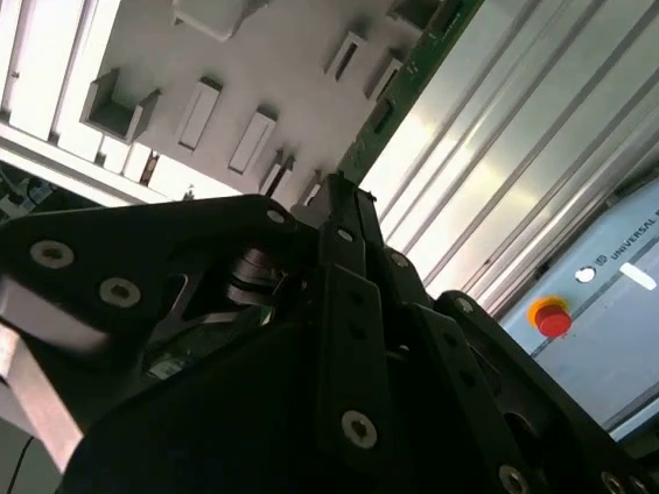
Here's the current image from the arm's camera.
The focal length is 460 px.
Of the spot at (x=228, y=176) and the spot at (x=514, y=322), the more distant from the viewpoint is the spot at (x=514, y=322).
distance from the spot at (x=549, y=312) to the spot at (x=228, y=176) is roughly 31.0 centimetres
The estimated distance from the spot at (x=628, y=260) to the spot at (x=137, y=89) is 43.5 centimetres.
The segment joining the spot at (x=514, y=322) and the spot at (x=332, y=186) has a length of 35.1 centimetres.
The camera's distance to the spot at (x=631, y=245) comes out to 40.0 centimetres.
